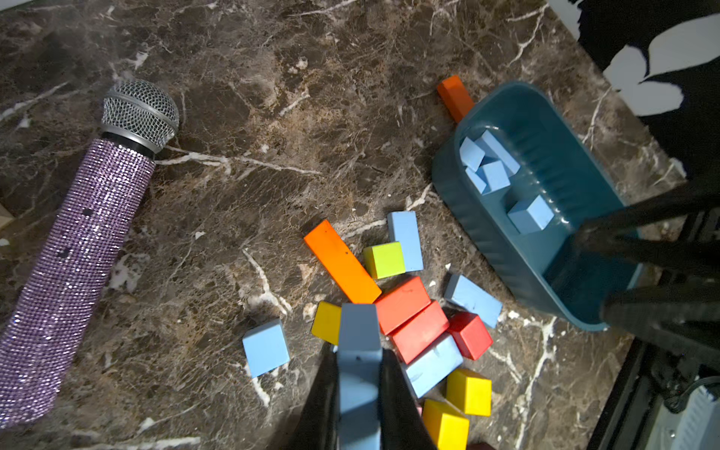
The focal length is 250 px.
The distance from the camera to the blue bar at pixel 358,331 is 8 centimeters.
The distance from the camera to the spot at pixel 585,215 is 32 centimeters.
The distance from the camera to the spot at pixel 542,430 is 28 centimeters.
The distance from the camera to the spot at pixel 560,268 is 33 centimeters.
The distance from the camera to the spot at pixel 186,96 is 25 centimeters.
